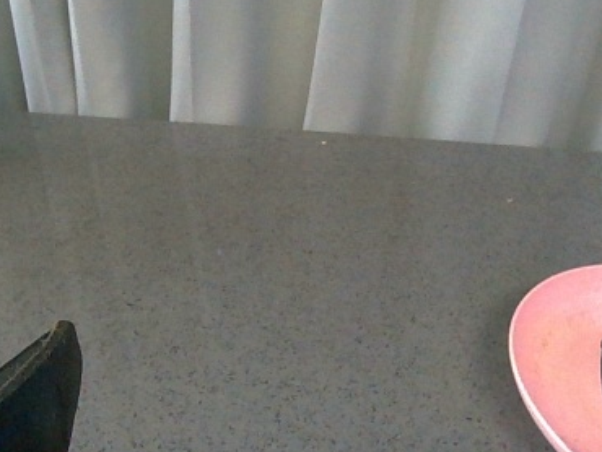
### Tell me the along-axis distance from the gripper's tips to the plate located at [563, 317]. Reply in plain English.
Depth-wise, along the approach, the plate located at [563, 317] lies in front of the fingers by 28cm.

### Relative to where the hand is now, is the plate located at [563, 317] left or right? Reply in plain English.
The lateral correction needed for the plate located at [563, 317] is to the right.

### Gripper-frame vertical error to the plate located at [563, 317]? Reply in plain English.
The gripper's vertical error to the plate located at [563, 317], expressed in its own frame, is 22cm down.

